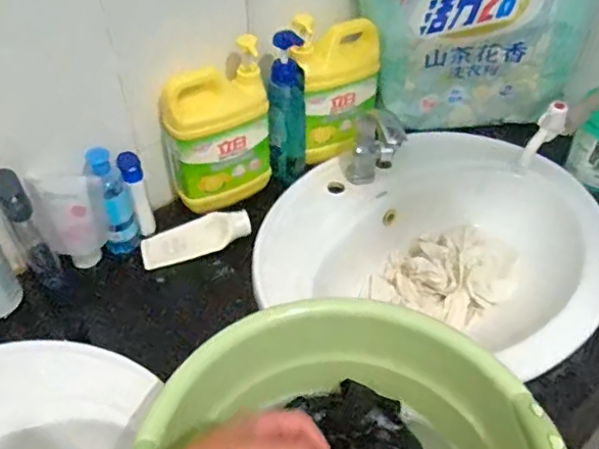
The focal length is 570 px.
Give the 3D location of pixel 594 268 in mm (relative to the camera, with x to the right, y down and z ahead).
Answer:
(401, 60, 781)

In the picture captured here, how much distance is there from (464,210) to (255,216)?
34.3 centimetres

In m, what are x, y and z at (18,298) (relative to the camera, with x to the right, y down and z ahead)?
(-0.365, 0.096, 0.748)

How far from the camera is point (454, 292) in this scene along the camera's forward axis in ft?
2.83

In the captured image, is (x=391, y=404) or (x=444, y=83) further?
(x=444, y=83)

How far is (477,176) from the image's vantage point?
3.007ft

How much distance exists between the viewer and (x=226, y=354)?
1.755ft

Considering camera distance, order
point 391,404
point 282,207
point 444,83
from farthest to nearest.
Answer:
point 444,83, point 282,207, point 391,404

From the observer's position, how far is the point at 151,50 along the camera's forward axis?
751 mm

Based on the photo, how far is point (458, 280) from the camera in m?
0.87

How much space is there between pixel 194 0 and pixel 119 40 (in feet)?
0.35

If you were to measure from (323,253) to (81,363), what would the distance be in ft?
1.14

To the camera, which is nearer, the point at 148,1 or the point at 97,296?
the point at 148,1

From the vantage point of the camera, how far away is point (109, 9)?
2.286 ft

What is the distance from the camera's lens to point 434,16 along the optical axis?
862 millimetres

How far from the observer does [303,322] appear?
1.834ft

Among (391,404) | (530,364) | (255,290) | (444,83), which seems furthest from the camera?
(444,83)

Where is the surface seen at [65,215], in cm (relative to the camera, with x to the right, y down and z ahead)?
(-30.6, -1.1, 75.3)

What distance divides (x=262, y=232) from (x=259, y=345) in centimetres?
29.2

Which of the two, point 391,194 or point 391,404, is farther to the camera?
point 391,194

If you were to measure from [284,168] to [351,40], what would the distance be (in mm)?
217

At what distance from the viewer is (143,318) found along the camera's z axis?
2.590 ft

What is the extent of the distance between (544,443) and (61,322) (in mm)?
616
